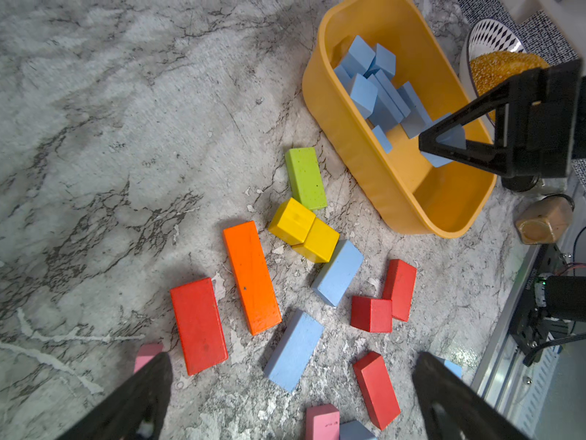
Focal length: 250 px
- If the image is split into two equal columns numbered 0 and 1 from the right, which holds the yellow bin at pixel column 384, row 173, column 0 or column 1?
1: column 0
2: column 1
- 1
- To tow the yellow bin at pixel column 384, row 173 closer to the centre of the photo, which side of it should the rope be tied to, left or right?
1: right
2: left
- 2
